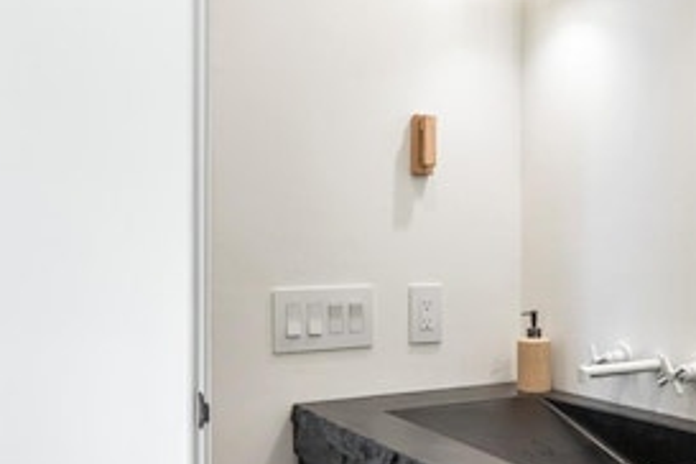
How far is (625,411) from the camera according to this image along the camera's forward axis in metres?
1.42

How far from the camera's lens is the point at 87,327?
2906mm

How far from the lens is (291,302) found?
5.25ft

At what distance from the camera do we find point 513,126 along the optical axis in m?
1.79

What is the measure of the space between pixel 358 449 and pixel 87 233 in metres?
1.87

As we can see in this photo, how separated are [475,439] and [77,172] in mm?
1917

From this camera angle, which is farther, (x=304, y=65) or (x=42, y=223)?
(x=42, y=223)

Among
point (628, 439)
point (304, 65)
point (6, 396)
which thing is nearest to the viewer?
point (628, 439)

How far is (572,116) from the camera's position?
1627 mm

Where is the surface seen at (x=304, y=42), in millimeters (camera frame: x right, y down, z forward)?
(-78, -375, 1631)

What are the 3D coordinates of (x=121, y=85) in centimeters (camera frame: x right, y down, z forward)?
(-78, -51, 298)

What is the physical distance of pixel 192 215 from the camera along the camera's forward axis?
5.28 feet

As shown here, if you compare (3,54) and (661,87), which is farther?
(3,54)

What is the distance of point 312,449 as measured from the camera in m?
1.50

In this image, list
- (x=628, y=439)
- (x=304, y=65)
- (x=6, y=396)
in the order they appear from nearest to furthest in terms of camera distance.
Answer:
(x=628, y=439) → (x=304, y=65) → (x=6, y=396)

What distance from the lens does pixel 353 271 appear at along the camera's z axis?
5.43ft

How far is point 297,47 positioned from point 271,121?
0.16m

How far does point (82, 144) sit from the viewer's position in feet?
9.58

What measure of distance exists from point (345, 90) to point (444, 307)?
0.50 m

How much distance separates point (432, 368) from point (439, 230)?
294 mm

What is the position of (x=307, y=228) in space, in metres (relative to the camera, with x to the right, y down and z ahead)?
(-0.07, -0.01, 1.62)

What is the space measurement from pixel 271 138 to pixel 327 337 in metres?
0.41
